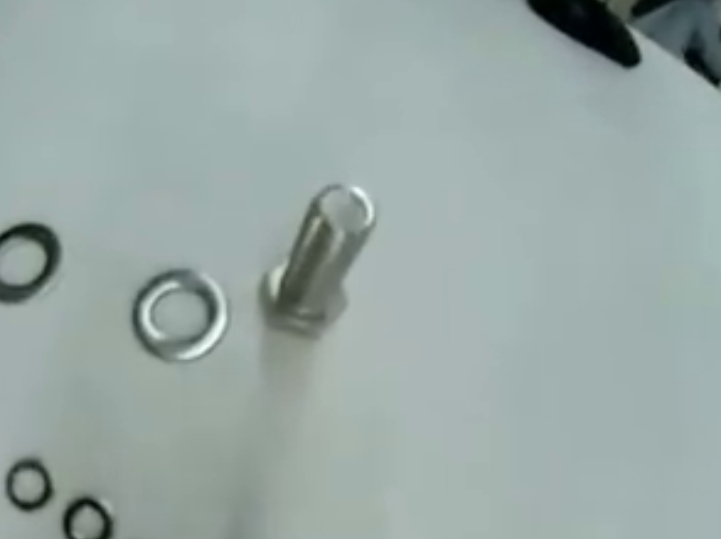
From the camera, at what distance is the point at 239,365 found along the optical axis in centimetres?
18.2

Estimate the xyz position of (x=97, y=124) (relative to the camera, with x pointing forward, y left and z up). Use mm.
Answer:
(214, 114, 73)

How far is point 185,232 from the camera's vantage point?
0.657ft

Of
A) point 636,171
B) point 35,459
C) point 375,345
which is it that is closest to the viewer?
point 35,459

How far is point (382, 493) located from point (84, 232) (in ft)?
0.505

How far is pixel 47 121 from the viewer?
0.208 metres

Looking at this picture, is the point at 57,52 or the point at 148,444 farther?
the point at 57,52

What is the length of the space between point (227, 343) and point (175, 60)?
0.157 meters

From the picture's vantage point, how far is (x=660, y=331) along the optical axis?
26.8cm

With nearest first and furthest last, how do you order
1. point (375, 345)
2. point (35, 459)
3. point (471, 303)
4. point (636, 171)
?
1. point (35, 459)
2. point (375, 345)
3. point (471, 303)
4. point (636, 171)

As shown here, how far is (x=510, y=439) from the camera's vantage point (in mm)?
205

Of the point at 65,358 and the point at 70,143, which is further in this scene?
the point at 70,143

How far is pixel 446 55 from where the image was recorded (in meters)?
0.309

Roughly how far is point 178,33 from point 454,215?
0.564 ft

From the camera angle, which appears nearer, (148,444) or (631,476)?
(148,444)

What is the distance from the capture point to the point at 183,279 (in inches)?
7.48

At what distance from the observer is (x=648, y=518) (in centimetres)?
21.5

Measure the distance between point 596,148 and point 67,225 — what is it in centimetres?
31.0

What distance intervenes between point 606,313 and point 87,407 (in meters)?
0.247

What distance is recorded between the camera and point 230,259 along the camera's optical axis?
0.658ft

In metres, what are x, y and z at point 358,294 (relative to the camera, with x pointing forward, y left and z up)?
(0.210, 0.001, -0.010)

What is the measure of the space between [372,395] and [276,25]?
0.695ft

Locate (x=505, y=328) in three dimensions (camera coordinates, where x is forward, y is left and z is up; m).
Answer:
(0.227, -0.065, -0.023)
